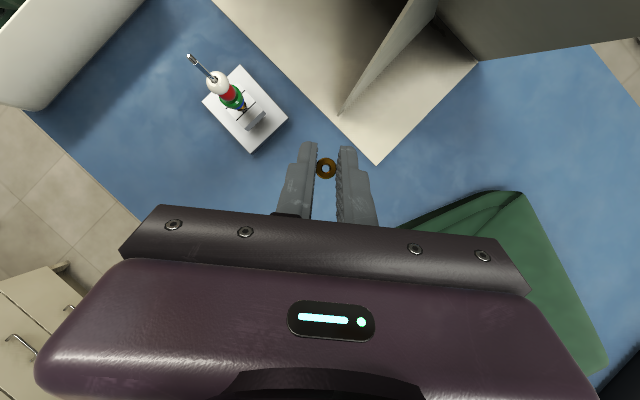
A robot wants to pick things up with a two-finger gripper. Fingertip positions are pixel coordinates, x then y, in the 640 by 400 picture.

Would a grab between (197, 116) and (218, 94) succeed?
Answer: No

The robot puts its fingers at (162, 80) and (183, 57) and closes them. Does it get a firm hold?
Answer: No

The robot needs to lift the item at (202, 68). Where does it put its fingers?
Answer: [[197, 87], [218, 63]]

